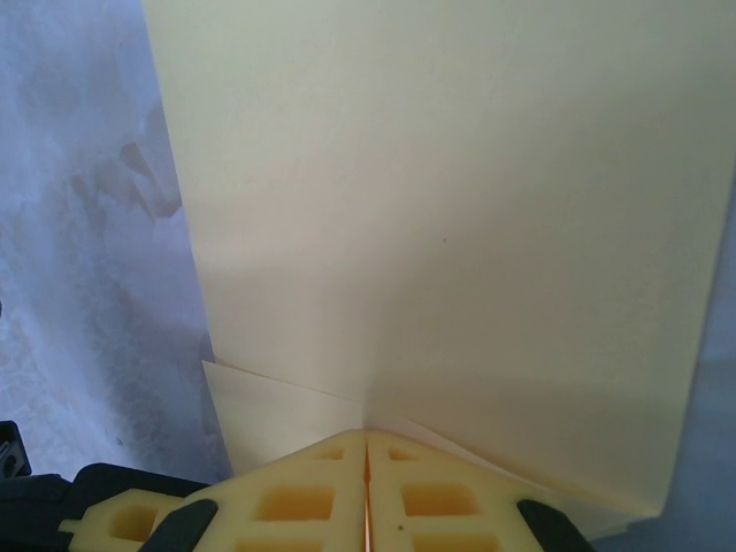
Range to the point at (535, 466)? Approx. 72 mm.
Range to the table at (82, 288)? Approx. 157 mm.
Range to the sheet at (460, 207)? Approx. 68 mm.
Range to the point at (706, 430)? Approx. 57 mm.
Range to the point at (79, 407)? Approx. 192 mm.
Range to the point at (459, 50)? Approx. 62 mm.
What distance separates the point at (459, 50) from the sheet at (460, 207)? Approx. 22 mm.
